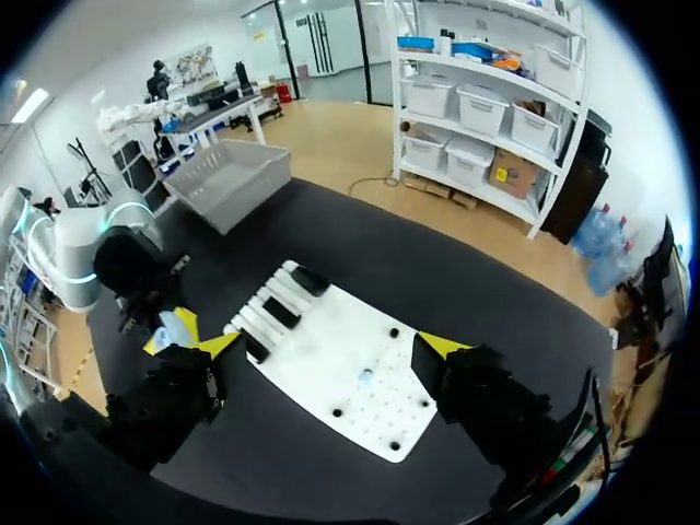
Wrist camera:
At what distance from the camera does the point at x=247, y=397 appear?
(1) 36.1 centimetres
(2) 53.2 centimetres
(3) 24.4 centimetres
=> (3)
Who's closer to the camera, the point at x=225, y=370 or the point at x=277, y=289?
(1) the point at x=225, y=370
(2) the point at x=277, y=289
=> (1)
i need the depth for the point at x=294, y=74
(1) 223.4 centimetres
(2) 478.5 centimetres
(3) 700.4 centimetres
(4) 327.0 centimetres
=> (4)
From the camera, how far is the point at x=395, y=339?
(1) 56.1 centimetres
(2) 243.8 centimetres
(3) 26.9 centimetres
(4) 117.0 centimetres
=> (3)
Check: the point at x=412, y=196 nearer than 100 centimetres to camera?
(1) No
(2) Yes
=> (1)
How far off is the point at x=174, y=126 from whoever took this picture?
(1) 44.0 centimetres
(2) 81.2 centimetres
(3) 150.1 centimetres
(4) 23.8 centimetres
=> (3)
